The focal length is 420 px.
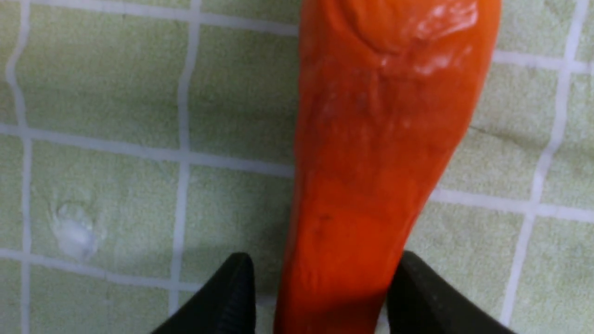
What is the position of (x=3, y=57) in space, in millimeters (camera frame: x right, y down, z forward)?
(-86, -33, 120)

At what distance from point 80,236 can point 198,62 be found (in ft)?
0.21

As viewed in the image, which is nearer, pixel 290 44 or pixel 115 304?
pixel 290 44

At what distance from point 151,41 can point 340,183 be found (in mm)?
68

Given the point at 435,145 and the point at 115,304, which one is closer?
the point at 435,145

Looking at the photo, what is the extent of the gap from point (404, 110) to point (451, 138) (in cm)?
1.2

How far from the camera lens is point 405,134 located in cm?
8.6

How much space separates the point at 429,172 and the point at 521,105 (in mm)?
40

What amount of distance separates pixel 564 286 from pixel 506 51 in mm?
67

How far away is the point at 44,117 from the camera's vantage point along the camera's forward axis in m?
0.12

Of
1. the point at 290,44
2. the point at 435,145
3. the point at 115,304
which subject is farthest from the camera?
the point at 115,304

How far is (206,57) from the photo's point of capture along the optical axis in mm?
115

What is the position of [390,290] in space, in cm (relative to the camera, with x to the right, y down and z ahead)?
(2.3, 3.1, 11.3)

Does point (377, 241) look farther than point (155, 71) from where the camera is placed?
No

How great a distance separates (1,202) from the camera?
129 mm

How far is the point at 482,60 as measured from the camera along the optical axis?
0.08m

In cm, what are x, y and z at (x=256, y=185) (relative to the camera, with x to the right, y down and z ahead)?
(-1.4, 0.3, 12.1)

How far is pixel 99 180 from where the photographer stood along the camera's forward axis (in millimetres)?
125

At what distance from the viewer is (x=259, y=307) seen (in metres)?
0.13

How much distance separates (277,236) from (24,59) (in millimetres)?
88

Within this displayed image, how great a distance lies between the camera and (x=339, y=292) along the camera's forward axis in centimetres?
10.1

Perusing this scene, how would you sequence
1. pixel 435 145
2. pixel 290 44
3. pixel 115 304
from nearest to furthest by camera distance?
1. pixel 435 145
2. pixel 290 44
3. pixel 115 304

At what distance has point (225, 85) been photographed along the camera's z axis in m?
0.12
